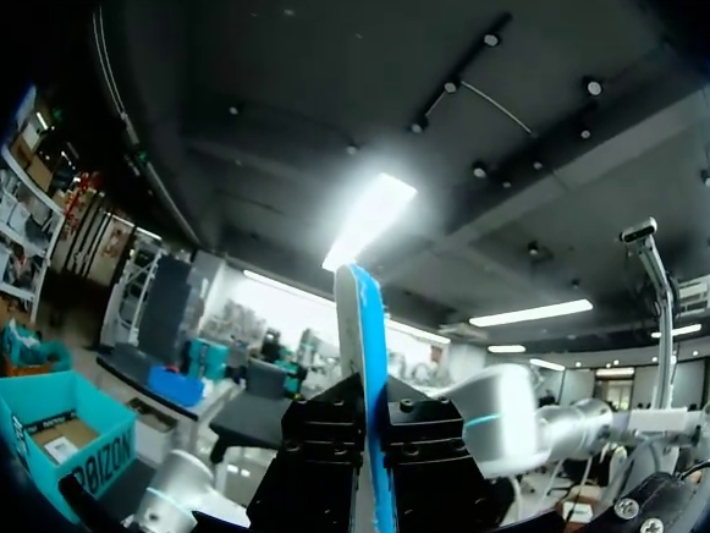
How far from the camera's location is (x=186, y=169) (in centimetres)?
329.9

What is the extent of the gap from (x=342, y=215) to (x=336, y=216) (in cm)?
11.4

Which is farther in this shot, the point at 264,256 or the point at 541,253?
the point at 264,256

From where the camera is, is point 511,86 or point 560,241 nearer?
point 511,86

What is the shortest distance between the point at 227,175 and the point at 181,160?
89.8 centimetres

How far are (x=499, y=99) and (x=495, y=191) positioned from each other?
0.899 meters

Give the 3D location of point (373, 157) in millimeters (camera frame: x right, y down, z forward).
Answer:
(174, -1122, 2480)

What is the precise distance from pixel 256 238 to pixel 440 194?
3826 millimetres

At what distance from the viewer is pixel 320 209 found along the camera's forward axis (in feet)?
11.492

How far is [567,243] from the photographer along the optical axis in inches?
91.91

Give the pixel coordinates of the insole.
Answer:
(362, 351)

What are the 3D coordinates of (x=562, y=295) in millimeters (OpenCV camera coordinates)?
(3360, 405, 3188)

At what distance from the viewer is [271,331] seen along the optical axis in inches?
195.21

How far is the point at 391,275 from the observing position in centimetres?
404.8

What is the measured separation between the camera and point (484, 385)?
309mm

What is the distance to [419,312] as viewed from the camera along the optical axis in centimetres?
525.8

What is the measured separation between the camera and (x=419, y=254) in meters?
3.356

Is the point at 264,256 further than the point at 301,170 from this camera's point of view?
Yes
